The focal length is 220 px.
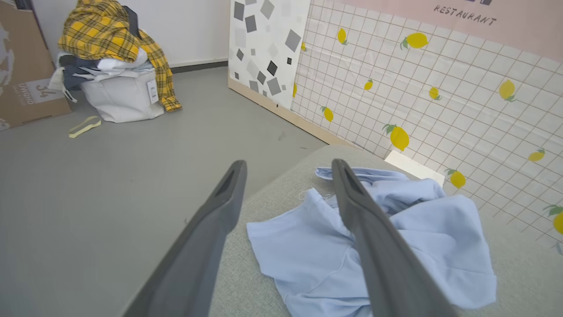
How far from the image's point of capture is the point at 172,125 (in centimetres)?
113.9

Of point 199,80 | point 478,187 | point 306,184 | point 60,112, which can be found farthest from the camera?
point 199,80

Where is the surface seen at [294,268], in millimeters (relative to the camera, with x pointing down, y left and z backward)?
(127, -15, -229)

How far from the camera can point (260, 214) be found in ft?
1.05

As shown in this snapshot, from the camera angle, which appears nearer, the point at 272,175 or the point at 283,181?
the point at 283,181

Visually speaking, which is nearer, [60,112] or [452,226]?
[452,226]

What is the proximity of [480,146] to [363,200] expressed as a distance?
3.049 ft

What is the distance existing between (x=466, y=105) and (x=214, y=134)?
3.469 ft

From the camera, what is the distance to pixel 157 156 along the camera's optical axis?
36.75 inches

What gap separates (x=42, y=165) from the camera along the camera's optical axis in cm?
80.4

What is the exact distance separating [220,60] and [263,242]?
191.5cm

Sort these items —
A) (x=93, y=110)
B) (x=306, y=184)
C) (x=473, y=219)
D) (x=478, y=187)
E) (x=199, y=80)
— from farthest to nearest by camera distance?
(x=199, y=80) > (x=93, y=110) > (x=478, y=187) > (x=306, y=184) > (x=473, y=219)

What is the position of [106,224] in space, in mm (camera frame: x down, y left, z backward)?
(238, 558, -666)

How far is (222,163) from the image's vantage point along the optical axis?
94.7 centimetres

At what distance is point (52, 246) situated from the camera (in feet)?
1.93

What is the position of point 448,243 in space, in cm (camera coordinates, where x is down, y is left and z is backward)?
(9.6, -17.3, -21.2)

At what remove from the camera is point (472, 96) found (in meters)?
0.69

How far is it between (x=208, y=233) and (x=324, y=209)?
8.17 inches

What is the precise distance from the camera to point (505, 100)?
636mm

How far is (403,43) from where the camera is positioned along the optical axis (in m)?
0.76

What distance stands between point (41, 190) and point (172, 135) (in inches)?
20.35

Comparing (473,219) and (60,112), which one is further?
(60,112)

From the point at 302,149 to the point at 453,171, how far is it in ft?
2.08
